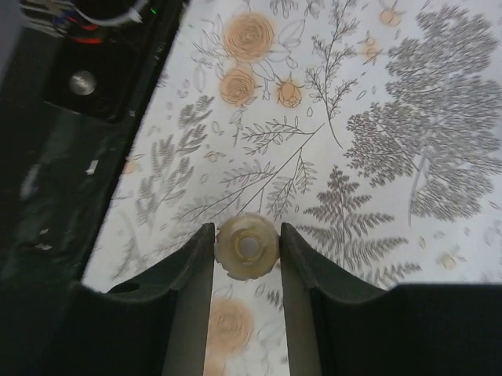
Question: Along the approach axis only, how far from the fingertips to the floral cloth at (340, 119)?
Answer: About 0.102 m, forward only.

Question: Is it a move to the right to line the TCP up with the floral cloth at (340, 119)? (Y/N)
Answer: Y

